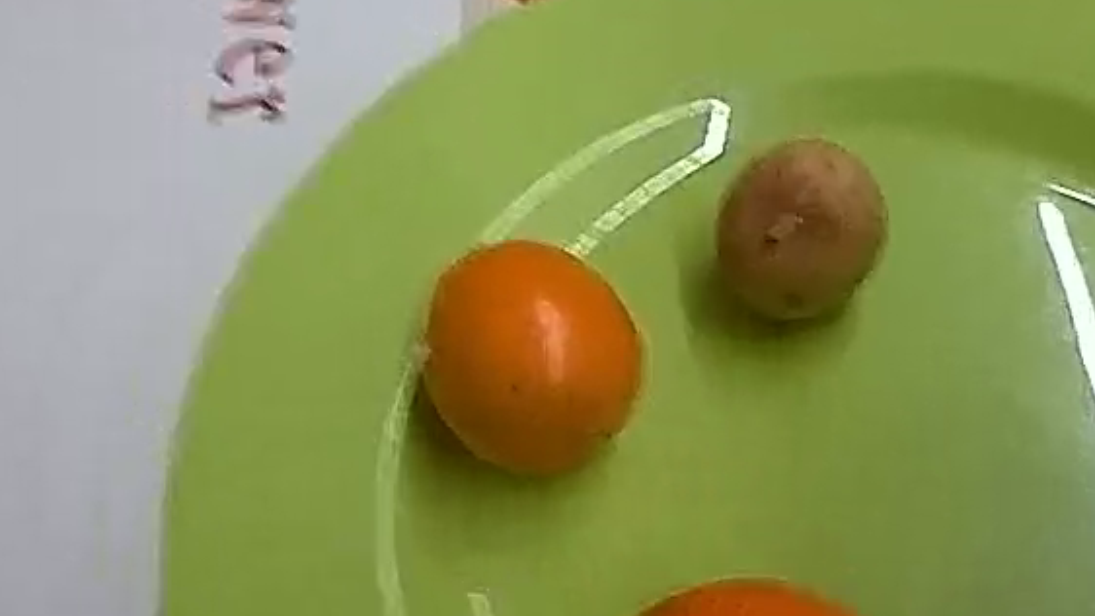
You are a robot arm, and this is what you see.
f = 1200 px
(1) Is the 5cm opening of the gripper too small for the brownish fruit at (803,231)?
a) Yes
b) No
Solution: b
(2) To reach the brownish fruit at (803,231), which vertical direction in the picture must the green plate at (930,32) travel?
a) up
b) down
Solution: b
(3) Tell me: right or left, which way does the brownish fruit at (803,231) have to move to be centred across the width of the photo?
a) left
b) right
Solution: a
